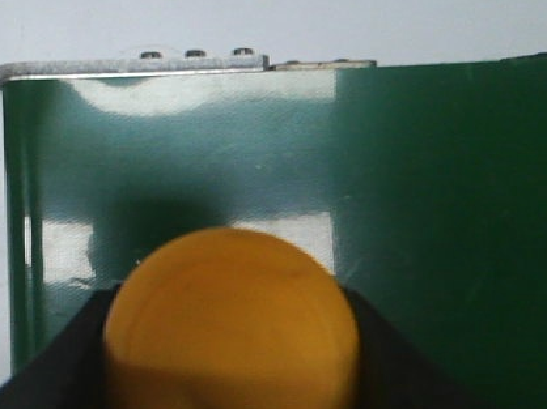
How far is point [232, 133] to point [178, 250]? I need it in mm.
83
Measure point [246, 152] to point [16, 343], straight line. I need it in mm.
85
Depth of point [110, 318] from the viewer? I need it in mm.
106
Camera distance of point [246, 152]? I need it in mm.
188
